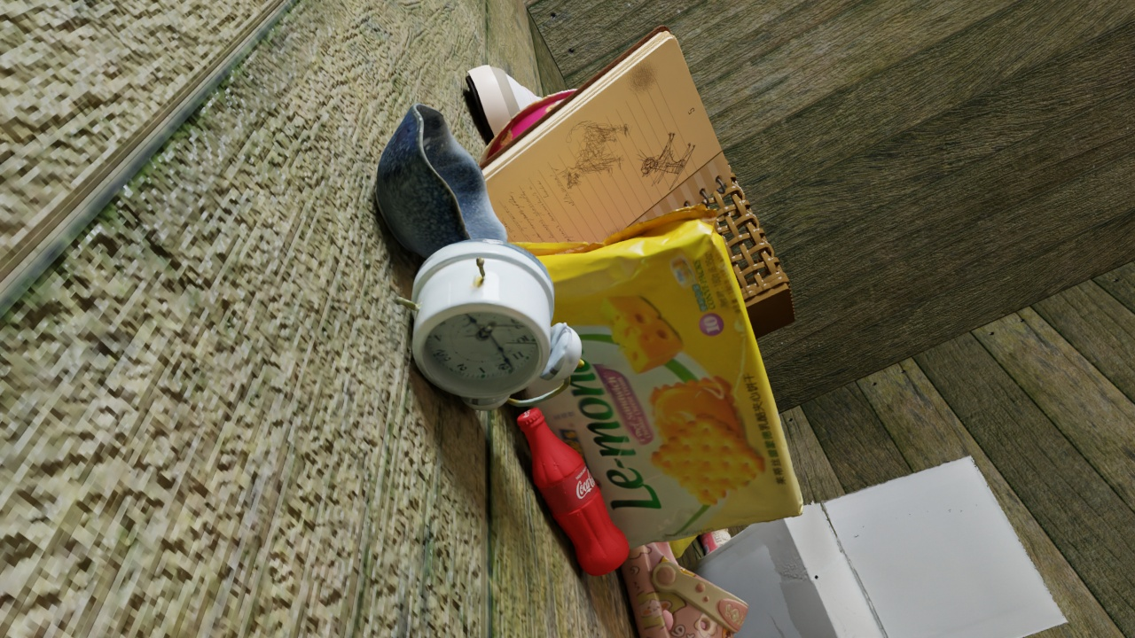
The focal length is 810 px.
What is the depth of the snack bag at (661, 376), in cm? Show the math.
Opposite edges: (617, 232), (702, 533)
Actual span ≈ 21.7 cm
Span in the image = sqrt((702 - 617)^2 + (533 - 232)^2) = 313 px
Depth = focal length * actual span / span in the image = 810 * 21.7 / 313 = 56.2 cm
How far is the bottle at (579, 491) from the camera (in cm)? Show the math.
Opposite edges: (524, 411), (613, 571)
Actual span ≈ 12.3 cm
Span in the image = sqrt((613 - 524)^2 + (571 - 411)^2) = 183 px
Depth = focal length * actual span / span in the image = 810 * 12.3 / 183 = 54.4 cm
